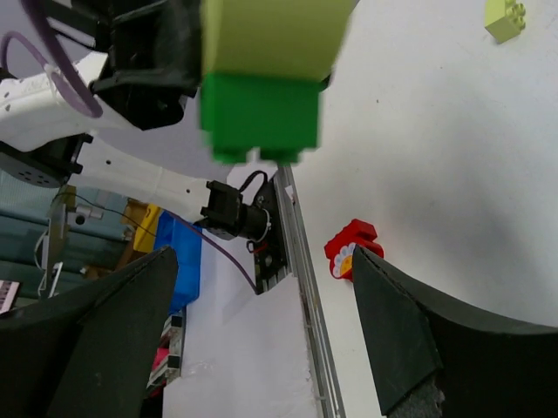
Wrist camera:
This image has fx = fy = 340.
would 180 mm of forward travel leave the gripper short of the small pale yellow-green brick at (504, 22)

Yes.

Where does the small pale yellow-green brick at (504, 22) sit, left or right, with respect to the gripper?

Right.

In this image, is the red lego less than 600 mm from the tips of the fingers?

Yes.

